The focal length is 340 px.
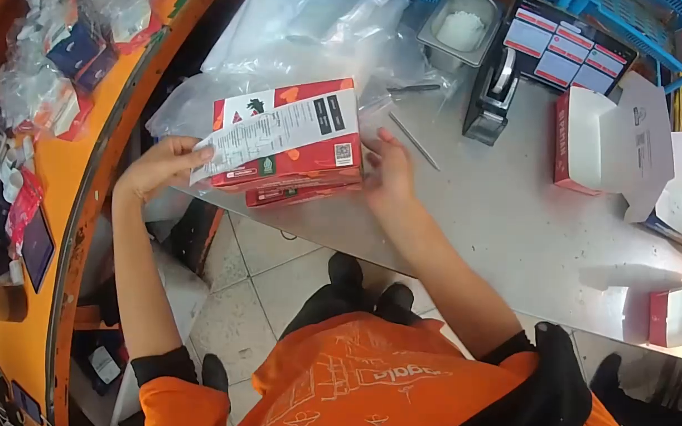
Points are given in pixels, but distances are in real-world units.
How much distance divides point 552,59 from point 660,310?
0.515m

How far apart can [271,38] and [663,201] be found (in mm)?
844

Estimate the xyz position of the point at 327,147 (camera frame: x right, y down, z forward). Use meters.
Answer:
(-0.016, -0.070, 0.368)

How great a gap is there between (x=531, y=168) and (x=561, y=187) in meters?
0.064

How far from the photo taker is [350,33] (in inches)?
19.82

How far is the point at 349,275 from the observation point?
4.284 feet

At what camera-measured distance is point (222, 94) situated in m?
0.510

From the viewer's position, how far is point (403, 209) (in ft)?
1.213

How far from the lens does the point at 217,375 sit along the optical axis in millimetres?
1267

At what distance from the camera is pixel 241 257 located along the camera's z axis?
138.5 cm

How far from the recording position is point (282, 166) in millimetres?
370

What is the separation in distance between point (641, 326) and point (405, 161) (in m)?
0.573

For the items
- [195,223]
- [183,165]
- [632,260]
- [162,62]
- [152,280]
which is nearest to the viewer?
[152,280]

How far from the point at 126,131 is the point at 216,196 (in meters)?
0.347

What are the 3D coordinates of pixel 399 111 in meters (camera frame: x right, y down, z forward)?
(0.096, -0.173, 0.561)

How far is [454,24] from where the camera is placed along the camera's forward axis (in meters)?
0.540

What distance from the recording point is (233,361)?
1315 millimetres

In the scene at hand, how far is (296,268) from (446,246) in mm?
1018

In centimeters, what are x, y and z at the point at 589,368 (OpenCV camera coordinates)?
(110.3, 70.5, 112.9)

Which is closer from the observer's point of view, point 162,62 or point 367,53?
point 367,53

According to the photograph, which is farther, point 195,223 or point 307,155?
point 195,223

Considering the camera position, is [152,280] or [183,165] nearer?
[152,280]

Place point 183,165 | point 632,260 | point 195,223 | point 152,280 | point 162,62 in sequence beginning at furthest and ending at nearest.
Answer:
point 195,223, point 162,62, point 632,260, point 183,165, point 152,280
